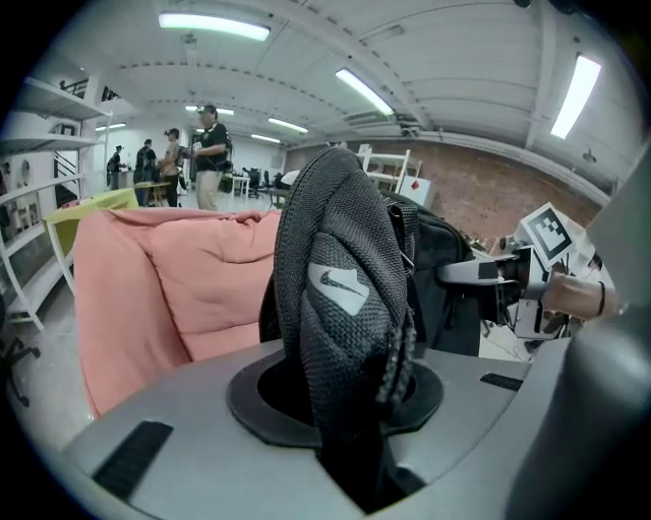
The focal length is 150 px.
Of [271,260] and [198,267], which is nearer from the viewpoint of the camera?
[198,267]

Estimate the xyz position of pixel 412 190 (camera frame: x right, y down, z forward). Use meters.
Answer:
(1.564, -1.313, 2.577)

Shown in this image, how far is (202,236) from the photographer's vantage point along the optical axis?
23.5cm

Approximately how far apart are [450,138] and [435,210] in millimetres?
1512

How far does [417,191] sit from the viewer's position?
251.2 cm

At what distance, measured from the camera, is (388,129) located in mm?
2855

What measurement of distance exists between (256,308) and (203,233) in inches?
6.83

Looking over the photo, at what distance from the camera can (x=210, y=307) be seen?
22.0 centimetres

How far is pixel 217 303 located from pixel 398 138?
15.050ft

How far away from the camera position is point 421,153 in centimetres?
276.0

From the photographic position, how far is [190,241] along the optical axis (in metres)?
0.22

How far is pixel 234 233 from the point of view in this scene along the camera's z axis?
27.5 centimetres

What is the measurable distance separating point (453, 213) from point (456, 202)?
0.781 ft

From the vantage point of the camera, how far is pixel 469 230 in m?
2.40

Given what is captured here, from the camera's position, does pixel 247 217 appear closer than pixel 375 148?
Yes

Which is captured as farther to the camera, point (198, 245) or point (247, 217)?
point (247, 217)

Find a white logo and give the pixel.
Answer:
(339,286)

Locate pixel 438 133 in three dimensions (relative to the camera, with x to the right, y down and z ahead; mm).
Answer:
(2110, -2448, 2103)
